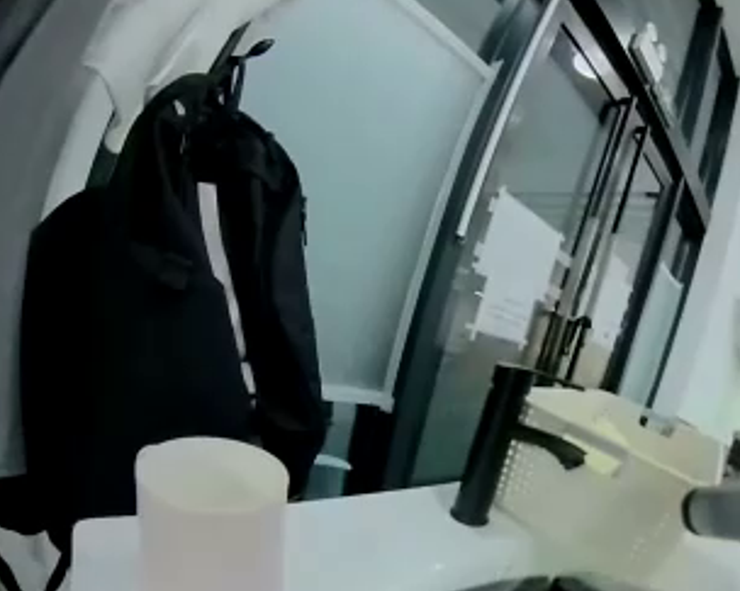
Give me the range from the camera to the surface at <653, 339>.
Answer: Around 7.7ft
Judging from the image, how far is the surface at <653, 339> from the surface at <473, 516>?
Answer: Around 9.6ft
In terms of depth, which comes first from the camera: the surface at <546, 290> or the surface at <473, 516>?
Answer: The surface at <473, 516>
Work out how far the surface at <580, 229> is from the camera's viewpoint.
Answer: Around 5.4ft
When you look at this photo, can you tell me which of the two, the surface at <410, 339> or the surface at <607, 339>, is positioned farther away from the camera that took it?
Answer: The surface at <607, 339>
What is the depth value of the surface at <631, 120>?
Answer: Around 5.6ft
